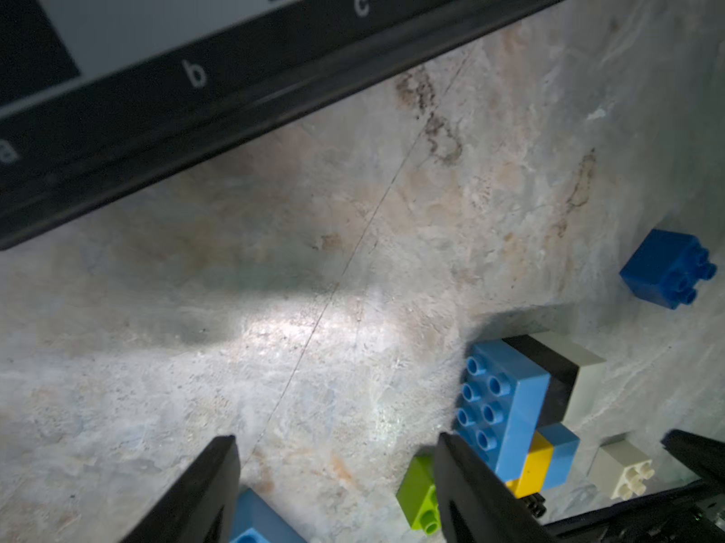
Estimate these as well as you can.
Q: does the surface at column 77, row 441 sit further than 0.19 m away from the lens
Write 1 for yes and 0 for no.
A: 0
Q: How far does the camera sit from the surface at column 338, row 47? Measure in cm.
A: I'd say 7.0 cm.
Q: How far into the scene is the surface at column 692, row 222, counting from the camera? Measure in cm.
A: 21.0 cm, roughly.
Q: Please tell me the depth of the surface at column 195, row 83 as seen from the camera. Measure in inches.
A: The camera is 2.4 in from the surface at column 195, row 83.
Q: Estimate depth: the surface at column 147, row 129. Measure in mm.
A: The surface at column 147, row 129 sits about 60 mm away.
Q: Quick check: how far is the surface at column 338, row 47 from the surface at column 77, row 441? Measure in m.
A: About 0.160 m apart.
